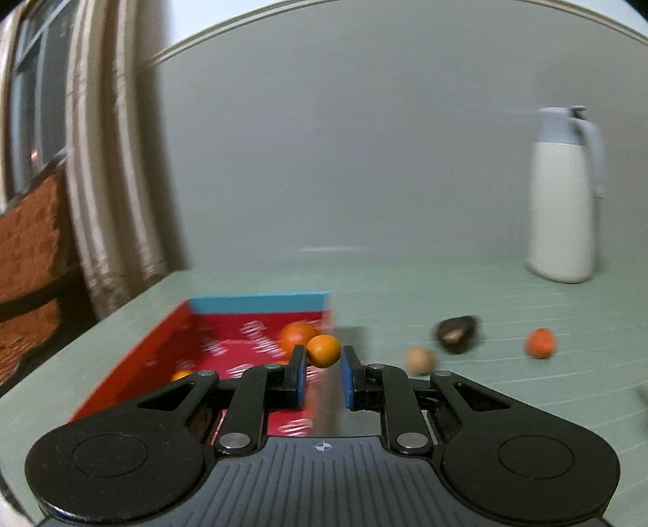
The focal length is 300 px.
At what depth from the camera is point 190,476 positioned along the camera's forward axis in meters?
0.046

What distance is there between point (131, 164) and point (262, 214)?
33.3 centimetres

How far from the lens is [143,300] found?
48.8 centimetres

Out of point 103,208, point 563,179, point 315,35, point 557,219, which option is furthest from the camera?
point 103,208

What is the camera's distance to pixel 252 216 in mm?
603

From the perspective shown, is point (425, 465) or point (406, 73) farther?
point (406, 73)

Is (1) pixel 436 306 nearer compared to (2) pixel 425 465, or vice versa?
(2) pixel 425 465

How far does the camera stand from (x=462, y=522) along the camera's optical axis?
0.035 m

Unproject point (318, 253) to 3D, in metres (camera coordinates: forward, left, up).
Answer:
(0.593, 0.010, 0.051)

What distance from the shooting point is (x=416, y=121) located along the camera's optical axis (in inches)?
17.91

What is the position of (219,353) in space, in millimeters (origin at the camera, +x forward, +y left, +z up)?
(315, 115, -81)

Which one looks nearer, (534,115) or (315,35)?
(534,115)

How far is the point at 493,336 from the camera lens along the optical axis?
0.946ft

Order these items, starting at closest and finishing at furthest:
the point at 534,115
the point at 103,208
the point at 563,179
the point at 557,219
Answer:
the point at 563,179, the point at 557,219, the point at 534,115, the point at 103,208

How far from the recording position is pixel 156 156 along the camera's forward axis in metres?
0.610

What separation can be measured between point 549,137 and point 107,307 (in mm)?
924

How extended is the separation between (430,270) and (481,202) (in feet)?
0.522

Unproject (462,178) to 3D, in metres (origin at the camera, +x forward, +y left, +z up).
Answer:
(0.470, -0.242, 0.178)

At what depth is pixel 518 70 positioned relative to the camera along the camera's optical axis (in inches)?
14.14

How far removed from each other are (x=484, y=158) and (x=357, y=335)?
1.255 ft

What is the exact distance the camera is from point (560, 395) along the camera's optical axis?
0.187m

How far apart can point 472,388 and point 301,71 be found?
580 millimetres

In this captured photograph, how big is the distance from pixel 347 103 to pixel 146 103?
0.508 meters
